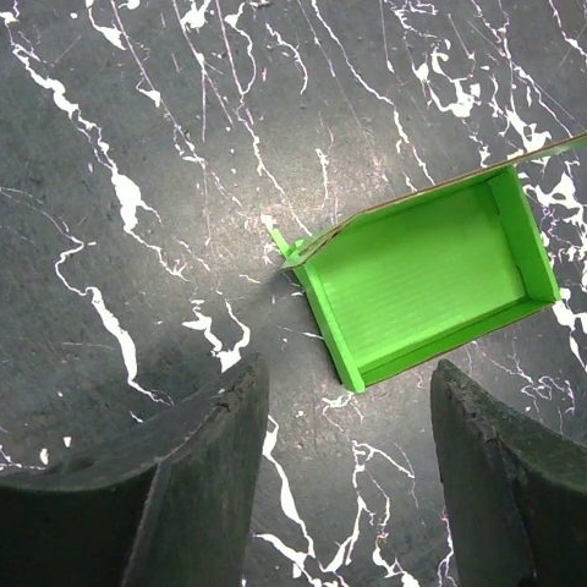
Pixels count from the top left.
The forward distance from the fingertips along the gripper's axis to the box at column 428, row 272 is 5 inches.
